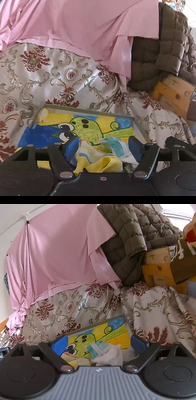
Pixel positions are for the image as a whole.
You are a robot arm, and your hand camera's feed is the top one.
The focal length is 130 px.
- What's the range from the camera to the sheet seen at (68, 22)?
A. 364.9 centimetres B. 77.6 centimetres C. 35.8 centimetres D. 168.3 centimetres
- B. 77.6 centimetres
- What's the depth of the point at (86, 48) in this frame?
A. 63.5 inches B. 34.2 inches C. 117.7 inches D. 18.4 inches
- B. 34.2 inches
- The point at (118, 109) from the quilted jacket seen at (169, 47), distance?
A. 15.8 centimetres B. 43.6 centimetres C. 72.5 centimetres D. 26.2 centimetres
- B. 43.6 centimetres
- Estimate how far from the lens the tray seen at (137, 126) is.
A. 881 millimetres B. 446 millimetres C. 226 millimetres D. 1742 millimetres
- B. 446 millimetres
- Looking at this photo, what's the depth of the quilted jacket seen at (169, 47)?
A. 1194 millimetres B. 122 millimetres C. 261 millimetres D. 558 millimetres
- D. 558 millimetres
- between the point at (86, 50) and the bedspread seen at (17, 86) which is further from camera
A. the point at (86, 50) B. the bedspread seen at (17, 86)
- A. the point at (86, 50)
